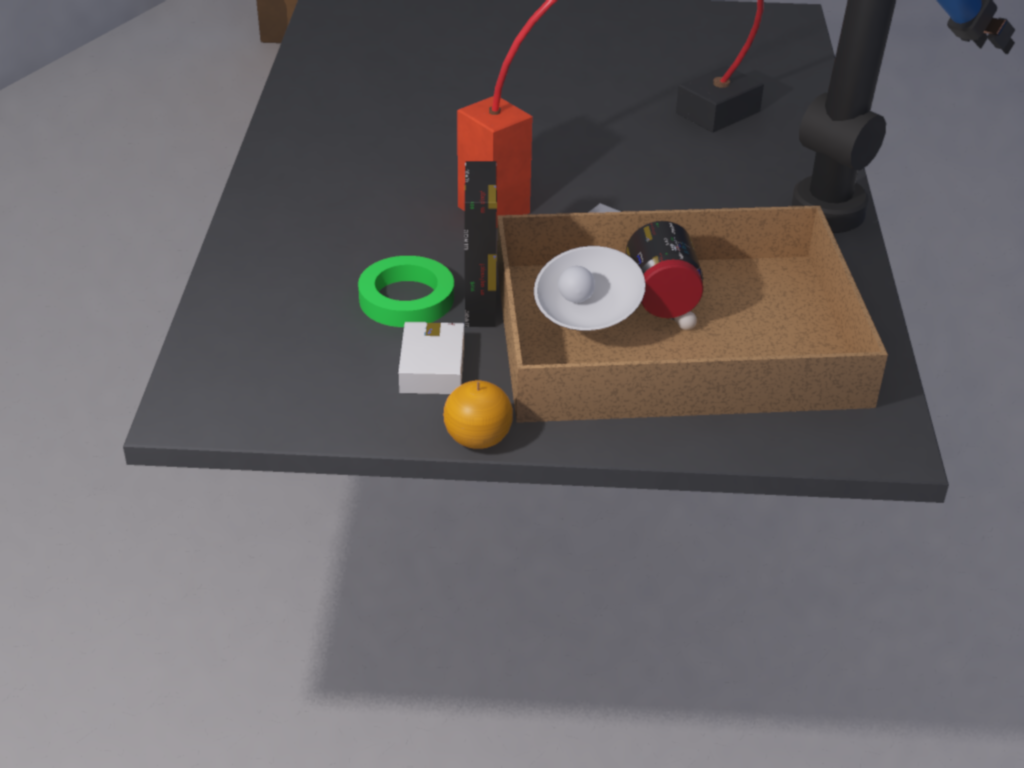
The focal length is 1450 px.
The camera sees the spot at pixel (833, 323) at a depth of 5.7 feet.
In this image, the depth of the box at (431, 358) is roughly 5.3 feet.
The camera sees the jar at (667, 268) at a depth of 5.4 feet.
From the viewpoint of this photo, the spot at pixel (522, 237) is 5.8 feet away.
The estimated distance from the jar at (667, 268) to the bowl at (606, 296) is 0.3 feet.
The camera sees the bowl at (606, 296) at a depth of 5.5 feet.
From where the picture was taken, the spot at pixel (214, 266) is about 5.9 feet away.
